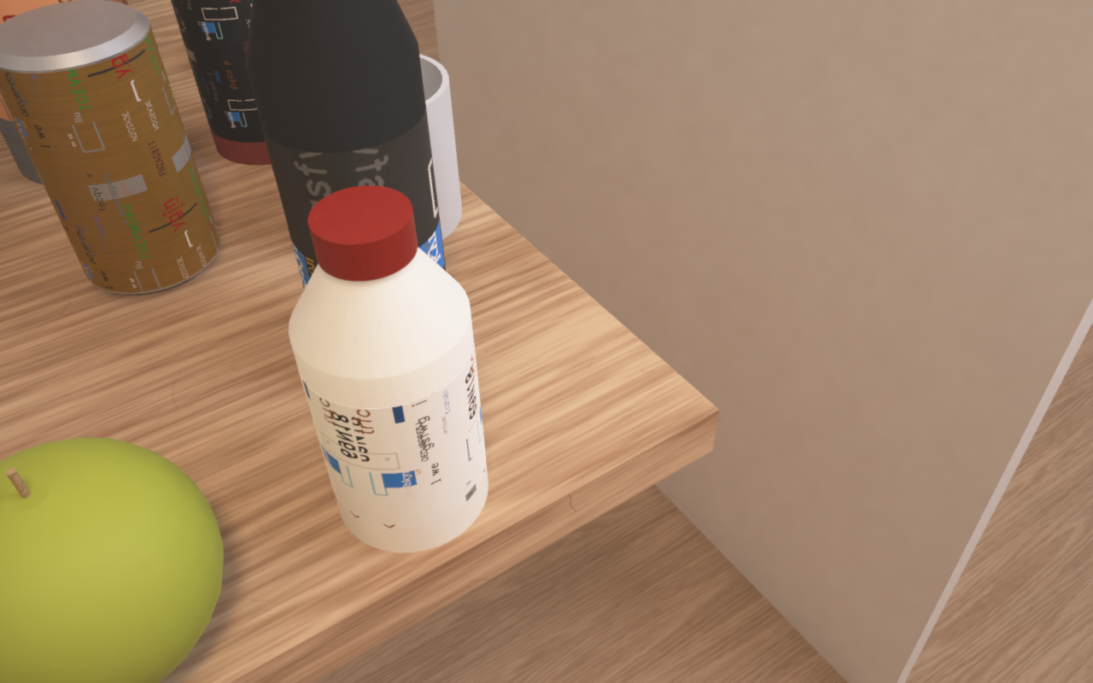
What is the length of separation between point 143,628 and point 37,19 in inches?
10.85

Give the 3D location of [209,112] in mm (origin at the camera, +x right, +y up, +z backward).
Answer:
(-193, 131, -510)

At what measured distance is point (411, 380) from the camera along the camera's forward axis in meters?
0.27

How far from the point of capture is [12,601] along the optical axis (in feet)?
0.76

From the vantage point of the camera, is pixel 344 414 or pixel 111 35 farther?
pixel 111 35

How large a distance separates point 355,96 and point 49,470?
148 millimetres

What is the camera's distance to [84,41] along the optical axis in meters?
0.36

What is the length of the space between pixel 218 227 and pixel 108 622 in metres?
0.28

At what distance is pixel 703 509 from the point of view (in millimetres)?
1063

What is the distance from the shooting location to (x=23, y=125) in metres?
0.37

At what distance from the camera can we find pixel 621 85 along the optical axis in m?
0.86

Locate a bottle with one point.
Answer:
(389,375)

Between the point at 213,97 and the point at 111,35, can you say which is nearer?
the point at 111,35

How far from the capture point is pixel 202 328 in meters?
0.42

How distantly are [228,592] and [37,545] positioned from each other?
0.09m

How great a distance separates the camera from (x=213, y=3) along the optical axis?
45.8 centimetres

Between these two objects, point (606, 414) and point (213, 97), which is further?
point (213, 97)

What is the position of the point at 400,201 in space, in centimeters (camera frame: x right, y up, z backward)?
(-4.3, 4.1, -26.2)
